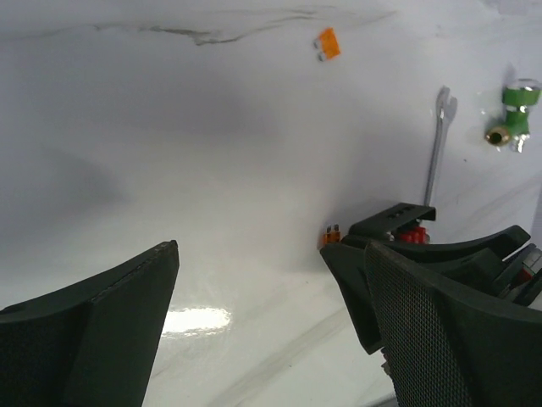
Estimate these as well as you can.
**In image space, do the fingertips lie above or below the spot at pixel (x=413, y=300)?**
In the shot, the fingertips are above the spot at pixel (x=413, y=300).

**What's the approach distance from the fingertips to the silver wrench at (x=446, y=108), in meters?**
Roughly 0.223 m ahead of the tips.

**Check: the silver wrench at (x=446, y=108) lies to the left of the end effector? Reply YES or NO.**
NO

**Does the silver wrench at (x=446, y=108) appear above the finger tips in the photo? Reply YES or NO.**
YES.

